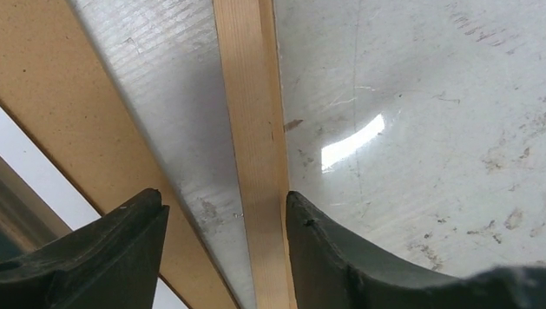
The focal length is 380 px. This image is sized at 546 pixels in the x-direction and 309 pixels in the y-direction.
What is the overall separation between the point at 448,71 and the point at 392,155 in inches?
1.52

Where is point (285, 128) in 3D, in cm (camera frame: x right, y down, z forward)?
(0.5, -1.0, 15.5)

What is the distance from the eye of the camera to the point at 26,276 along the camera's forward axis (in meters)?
0.06

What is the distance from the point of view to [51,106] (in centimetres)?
14.0

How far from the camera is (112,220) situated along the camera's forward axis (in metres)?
0.10

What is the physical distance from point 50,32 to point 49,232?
8.7 cm

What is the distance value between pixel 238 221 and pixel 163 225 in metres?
0.05

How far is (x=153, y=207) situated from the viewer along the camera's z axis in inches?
4.72

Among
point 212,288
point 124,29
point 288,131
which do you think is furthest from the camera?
point 212,288

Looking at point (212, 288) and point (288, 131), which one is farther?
point (212, 288)

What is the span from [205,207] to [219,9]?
0.09 m

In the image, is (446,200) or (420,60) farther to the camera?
(446,200)

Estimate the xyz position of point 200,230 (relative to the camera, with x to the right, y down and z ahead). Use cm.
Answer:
(-3.3, 3.5, 17.0)

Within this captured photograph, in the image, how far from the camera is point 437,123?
0.16 metres

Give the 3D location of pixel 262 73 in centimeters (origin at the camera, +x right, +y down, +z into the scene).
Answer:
(-0.4, -2.7, 12.7)

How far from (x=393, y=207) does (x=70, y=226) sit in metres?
0.14

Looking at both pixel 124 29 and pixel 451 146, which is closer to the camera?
pixel 124 29

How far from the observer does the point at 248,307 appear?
18.9 cm

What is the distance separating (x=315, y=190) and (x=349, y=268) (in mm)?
93

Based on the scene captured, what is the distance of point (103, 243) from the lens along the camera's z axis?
8.5cm

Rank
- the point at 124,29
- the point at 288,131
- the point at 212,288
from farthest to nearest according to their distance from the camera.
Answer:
the point at 212,288 > the point at 288,131 > the point at 124,29

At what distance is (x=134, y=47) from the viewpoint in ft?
0.45

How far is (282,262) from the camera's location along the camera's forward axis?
0.511ft
